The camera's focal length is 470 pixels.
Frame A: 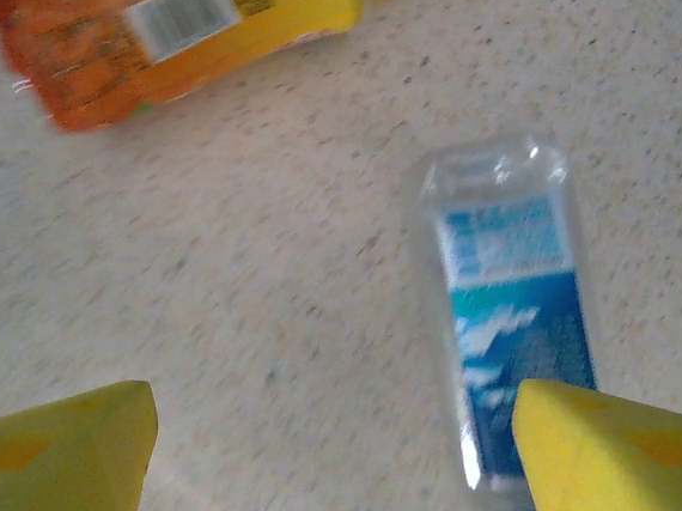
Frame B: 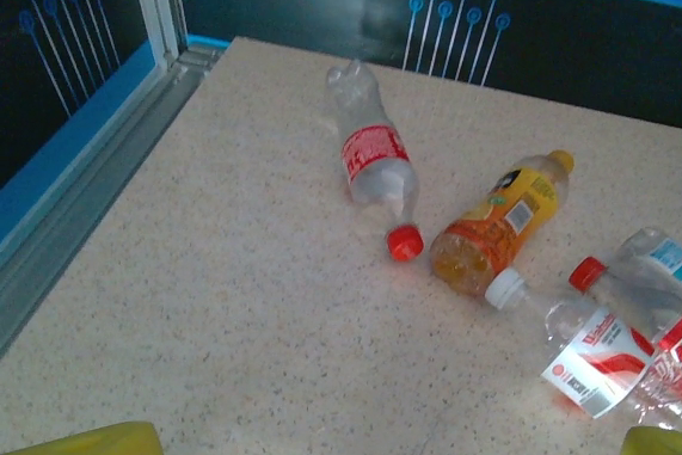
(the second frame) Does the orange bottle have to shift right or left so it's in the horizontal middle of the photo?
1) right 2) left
2
